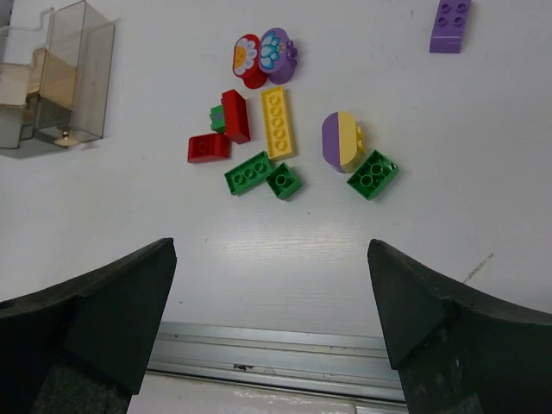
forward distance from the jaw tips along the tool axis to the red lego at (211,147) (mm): 265
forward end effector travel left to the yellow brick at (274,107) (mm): 295
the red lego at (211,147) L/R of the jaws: left
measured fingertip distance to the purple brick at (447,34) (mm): 342
